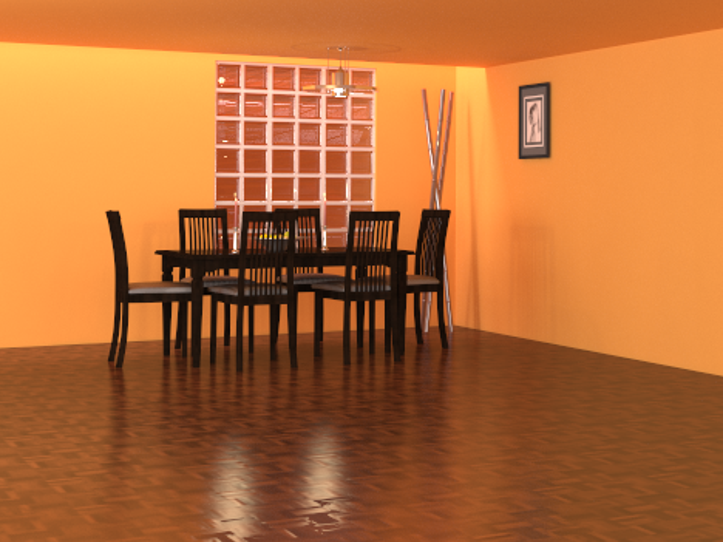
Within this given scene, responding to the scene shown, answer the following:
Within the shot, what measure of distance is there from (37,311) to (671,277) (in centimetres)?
369

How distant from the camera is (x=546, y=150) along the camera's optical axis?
8105 mm

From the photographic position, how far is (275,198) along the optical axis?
347 inches

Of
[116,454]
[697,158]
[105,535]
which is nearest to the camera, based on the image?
[105,535]

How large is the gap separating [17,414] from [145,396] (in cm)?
63

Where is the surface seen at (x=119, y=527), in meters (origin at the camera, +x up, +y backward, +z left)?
(-0.68, -3.84, 0.64)

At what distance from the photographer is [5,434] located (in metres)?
5.32

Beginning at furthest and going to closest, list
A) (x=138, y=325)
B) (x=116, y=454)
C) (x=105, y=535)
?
(x=138, y=325) > (x=116, y=454) > (x=105, y=535)

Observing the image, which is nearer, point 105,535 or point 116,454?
point 105,535

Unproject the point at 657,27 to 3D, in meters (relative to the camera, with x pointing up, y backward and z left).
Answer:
(1.19, -6.53, -1.44)

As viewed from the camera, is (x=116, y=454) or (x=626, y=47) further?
(x=626, y=47)

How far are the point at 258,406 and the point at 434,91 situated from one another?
3.85 m

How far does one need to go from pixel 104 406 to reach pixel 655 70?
327cm

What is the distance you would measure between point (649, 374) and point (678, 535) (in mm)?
3192

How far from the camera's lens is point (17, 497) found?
423 centimetres

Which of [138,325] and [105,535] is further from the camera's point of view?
[138,325]

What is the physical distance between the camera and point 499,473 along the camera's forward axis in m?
4.44

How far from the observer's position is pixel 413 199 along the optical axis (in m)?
9.17

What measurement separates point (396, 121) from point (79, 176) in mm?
2075

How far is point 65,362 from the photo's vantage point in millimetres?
7514

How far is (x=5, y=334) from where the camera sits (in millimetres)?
8217

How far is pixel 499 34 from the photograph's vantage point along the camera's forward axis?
22.8 ft

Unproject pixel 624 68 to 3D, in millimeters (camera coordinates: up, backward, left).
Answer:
(1104, -7346, -1437)
